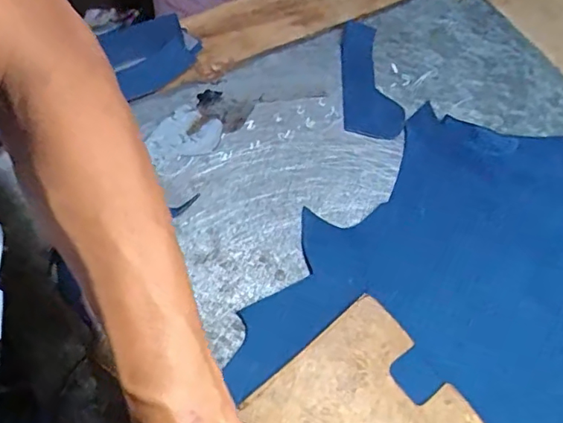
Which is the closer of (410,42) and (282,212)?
(282,212)

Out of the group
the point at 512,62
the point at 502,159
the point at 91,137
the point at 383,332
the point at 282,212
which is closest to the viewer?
the point at 91,137

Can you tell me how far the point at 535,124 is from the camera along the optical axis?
0.585 metres

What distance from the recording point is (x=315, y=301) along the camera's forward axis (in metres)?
0.461

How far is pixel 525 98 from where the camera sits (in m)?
0.596

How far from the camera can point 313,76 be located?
1.873 ft

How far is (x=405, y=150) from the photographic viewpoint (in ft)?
1.816

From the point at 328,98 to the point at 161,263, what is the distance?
0.330 m

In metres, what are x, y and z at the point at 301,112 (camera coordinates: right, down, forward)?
(0.021, -0.103, 0.551)

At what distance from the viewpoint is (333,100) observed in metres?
0.563

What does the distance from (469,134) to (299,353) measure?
0.972 ft

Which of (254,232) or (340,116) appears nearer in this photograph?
(254,232)

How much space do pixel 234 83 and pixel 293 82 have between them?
0.211 ft

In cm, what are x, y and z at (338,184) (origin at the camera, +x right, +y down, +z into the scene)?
(5.5, -2.6, 52.1)

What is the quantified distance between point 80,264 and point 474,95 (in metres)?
0.474

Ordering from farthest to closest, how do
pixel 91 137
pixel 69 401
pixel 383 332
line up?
pixel 383 332 → pixel 69 401 → pixel 91 137

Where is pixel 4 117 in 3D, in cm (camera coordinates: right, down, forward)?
(-14.4, -4.9, 27.1)

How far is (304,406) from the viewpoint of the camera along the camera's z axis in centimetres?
41.9

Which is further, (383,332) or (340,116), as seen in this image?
(340,116)

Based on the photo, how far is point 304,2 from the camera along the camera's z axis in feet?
2.041

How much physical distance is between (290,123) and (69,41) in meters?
0.301

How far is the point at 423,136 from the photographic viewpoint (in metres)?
0.560

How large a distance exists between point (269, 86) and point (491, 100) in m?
0.246
